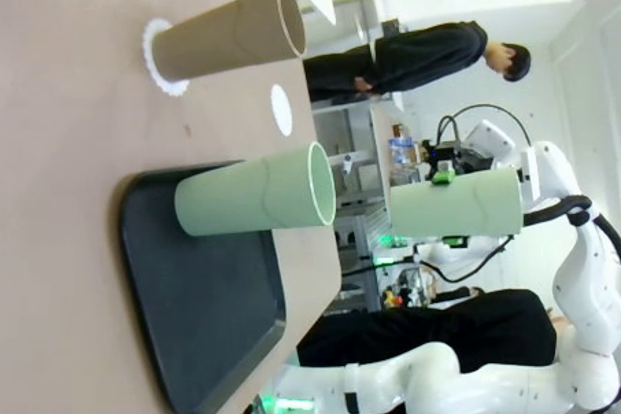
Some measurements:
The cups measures 0.071m across.
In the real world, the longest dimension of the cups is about 0.173m.
